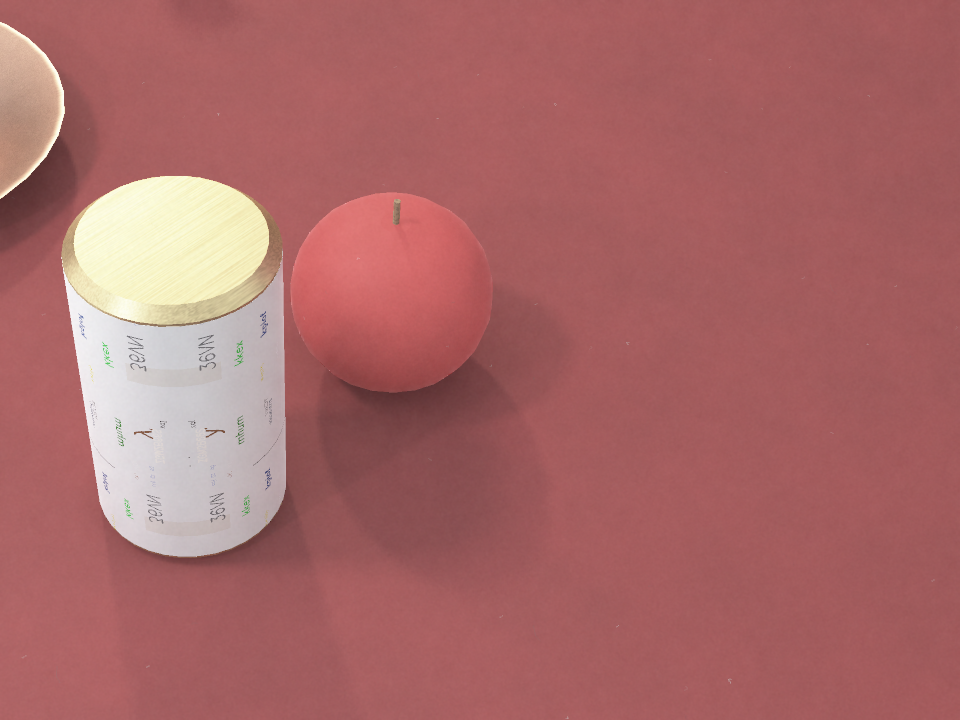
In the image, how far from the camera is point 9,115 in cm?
66.9

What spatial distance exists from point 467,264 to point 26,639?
199 mm

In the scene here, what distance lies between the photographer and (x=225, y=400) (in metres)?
0.472

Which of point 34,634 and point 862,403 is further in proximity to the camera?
point 862,403

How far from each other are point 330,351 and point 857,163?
11.54 inches

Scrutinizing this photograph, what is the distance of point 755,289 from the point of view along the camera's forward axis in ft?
2.122

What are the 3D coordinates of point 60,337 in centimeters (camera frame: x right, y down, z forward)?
(-16.4, -0.9, 59.5)

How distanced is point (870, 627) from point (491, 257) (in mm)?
222

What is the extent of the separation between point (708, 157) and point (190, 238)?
317mm

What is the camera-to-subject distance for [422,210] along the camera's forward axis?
560 millimetres

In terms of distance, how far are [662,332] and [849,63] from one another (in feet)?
0.749

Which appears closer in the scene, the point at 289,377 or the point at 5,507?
the point at 5,507

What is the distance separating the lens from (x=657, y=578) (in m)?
0.539

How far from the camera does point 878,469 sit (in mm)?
583

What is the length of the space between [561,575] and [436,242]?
127 millimetres

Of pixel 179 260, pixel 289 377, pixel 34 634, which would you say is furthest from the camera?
pixel 289 377

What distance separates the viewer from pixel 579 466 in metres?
0.572

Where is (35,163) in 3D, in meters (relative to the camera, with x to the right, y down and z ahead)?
(-0.183, -0.081, 0.630)

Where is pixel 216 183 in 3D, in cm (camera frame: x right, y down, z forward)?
(-8.3, -5.5, 47.9)

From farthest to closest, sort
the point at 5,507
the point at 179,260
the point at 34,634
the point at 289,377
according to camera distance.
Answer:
the point at 289,377
the point at 5,507
the point at 34,634
the point at 179,260

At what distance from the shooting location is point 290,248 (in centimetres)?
64.1

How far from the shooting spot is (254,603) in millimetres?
518

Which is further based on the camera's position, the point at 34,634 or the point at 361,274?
the point at 361,274
